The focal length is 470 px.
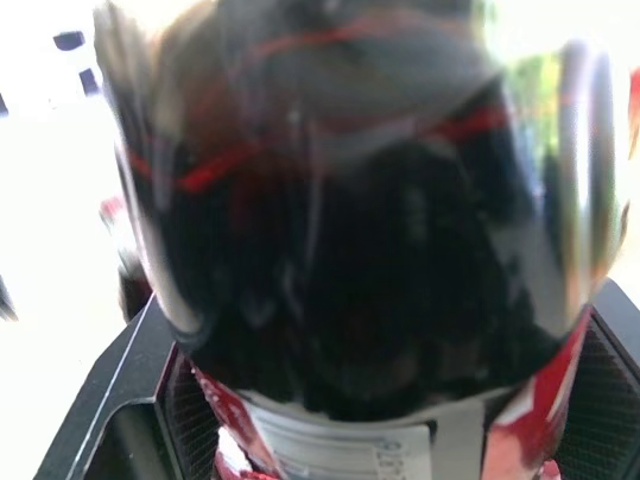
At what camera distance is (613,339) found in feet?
0.210

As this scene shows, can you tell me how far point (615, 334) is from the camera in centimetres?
6.4

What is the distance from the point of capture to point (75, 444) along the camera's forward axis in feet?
0.179

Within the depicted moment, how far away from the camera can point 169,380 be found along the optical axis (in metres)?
0.060

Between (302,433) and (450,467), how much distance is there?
19 millimetres

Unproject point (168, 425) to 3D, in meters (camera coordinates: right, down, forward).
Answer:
(-0.020, 0.025, 0.061)

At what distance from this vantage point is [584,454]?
6.7 centimetres

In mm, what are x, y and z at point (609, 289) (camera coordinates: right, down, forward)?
(42, 7, 69)

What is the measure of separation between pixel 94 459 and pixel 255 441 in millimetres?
20

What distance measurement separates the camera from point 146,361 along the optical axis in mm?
62

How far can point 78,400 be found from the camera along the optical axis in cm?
5.9

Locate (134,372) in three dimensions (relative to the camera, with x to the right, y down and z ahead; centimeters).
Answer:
(-2.4, 1.8, 6.1)

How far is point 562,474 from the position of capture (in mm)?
71

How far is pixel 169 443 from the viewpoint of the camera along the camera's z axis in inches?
2.44
